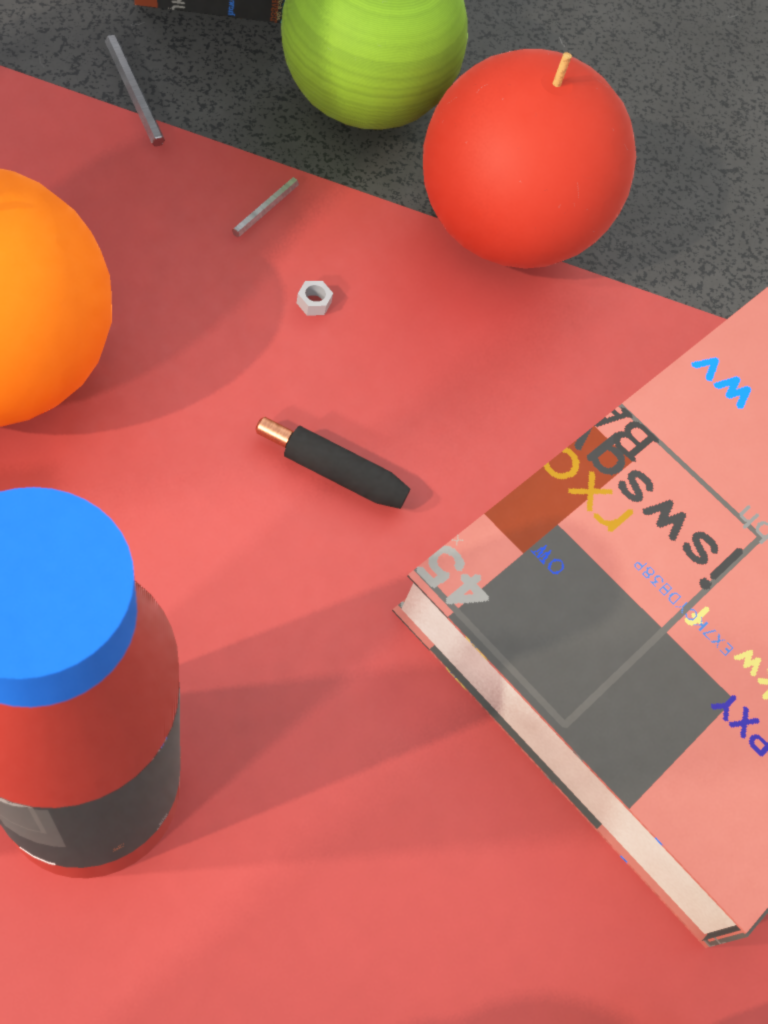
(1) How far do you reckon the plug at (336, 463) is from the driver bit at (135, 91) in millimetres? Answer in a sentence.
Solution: The 3D distance between the plug at (336, 463) and the driver bit at (135, 91) comes to 158 millimetres.
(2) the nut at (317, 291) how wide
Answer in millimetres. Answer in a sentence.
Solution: The nut at (317, 291) has a width of 11 millimetres.
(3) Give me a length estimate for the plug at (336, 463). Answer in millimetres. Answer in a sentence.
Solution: The estimated length of the plug at (336, 463) is 48 millimetres.
